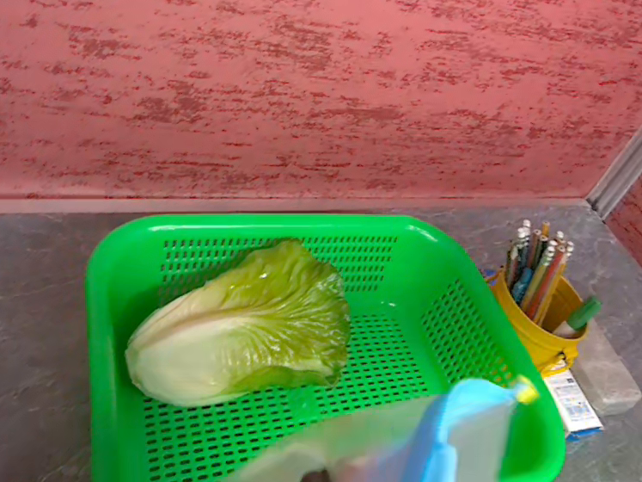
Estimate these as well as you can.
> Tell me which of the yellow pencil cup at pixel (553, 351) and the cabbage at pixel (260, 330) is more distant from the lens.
I'd go with the yellow pencil cup.
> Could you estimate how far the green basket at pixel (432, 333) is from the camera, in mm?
616 mm or so.
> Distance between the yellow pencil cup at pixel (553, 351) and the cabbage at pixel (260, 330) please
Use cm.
Straight line: 28.5 cm.
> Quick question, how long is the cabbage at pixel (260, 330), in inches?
Estimated 6.9 in.
